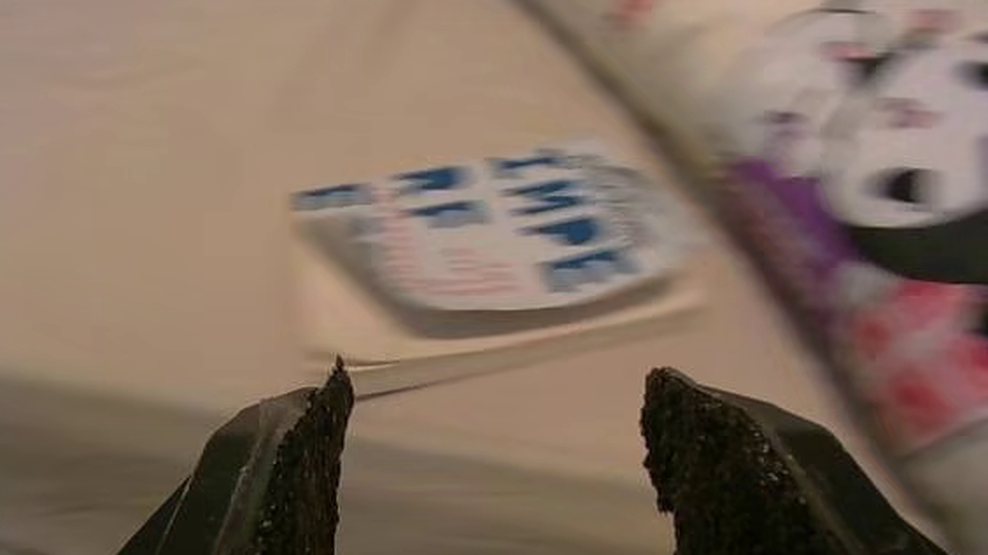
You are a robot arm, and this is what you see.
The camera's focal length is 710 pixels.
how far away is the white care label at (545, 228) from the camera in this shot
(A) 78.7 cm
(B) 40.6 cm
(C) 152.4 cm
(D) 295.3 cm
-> B
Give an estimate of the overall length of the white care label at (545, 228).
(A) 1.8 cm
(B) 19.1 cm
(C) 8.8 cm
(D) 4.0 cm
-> B
